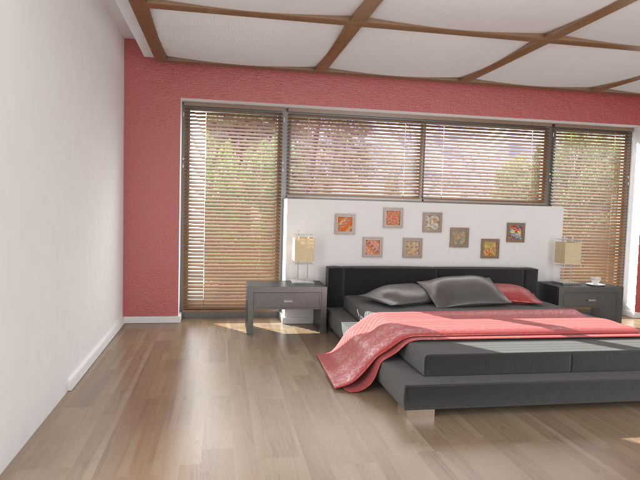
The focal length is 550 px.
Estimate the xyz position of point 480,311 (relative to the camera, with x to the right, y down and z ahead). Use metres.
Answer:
(1.25, 0.56, 4.33)

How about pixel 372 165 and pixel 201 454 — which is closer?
pixel 201 454

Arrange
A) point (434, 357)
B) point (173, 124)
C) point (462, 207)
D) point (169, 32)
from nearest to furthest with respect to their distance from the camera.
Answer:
point (434, 357)
point (169, 32)
point (173, 124)
point (462, 207)

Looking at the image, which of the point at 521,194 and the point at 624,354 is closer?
the point at 624,354

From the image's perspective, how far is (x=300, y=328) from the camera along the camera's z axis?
202 inches

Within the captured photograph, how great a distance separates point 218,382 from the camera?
354 centimetres

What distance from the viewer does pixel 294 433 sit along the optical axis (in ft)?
9.10

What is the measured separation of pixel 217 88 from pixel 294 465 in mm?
3746

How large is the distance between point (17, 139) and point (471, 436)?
101 inches

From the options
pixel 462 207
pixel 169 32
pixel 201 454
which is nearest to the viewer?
pixel 201 454

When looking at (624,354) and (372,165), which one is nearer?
(624,354)

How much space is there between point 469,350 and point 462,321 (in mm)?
598

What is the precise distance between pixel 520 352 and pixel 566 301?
2.42 metres

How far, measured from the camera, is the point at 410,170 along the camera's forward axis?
5812 millimetres

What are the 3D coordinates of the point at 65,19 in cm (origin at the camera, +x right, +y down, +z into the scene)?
(-143, -124, 312)

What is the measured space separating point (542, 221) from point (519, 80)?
59.1 inches

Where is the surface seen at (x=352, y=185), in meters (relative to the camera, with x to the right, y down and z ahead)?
(0.33, -0.56, 5.64)

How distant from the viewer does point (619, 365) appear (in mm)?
3379

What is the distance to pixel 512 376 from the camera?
3.20 m

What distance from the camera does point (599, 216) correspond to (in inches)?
246

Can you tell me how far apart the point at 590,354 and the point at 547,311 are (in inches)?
43.0

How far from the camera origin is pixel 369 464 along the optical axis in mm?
2467

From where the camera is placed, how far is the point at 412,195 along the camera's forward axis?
5.83 m
